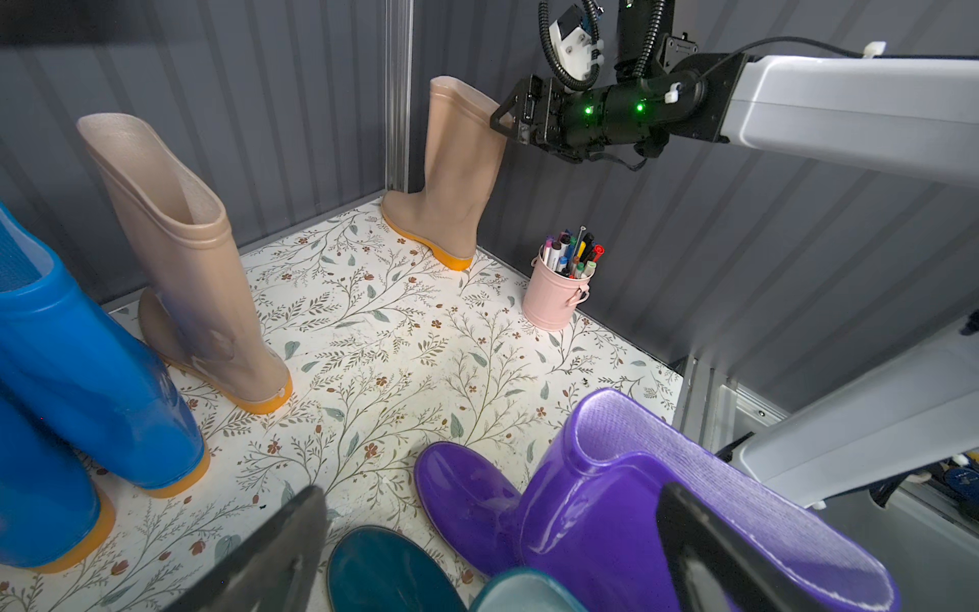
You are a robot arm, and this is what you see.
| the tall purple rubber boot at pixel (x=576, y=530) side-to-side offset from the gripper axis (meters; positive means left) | -0.056 |
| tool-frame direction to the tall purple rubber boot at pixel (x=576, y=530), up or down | down |
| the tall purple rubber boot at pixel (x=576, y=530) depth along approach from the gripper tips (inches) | 2.9 |
